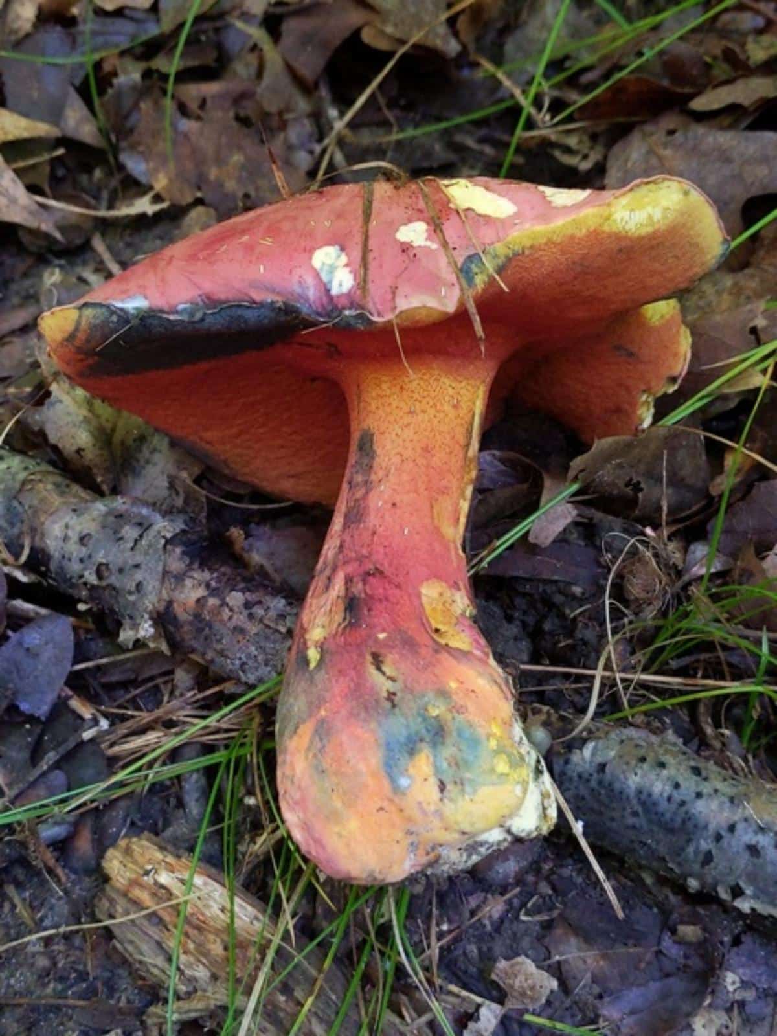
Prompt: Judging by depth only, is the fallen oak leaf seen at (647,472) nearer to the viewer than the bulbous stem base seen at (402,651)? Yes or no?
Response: no

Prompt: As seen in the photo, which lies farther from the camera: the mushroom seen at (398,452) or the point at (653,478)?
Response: the point at (653,478)

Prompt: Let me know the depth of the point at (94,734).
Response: 29.4 cm

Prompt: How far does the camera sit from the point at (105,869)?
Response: 27.9 cm

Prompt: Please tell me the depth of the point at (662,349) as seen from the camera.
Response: 28.5 cm

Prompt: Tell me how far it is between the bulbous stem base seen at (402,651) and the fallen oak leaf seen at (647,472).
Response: 9.4 cm

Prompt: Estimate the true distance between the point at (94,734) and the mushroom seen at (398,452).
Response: 9.4 cm

